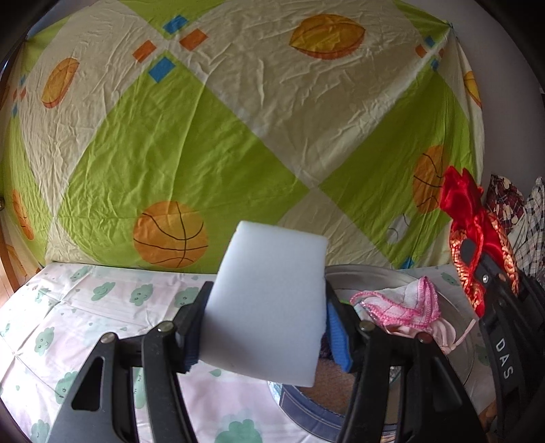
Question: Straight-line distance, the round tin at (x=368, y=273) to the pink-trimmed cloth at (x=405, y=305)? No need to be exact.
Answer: about 11 centimeters

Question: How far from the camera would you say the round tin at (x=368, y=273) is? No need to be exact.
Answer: about 32 centimeters

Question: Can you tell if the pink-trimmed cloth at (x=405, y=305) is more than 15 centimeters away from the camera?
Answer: yes

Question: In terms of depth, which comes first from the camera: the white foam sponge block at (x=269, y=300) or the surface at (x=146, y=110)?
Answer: the white foam sponge block at (x=269, y=300)

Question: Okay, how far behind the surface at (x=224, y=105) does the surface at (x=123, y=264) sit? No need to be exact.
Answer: about 10 centimeters

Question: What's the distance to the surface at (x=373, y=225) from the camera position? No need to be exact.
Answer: about 39 centimeters

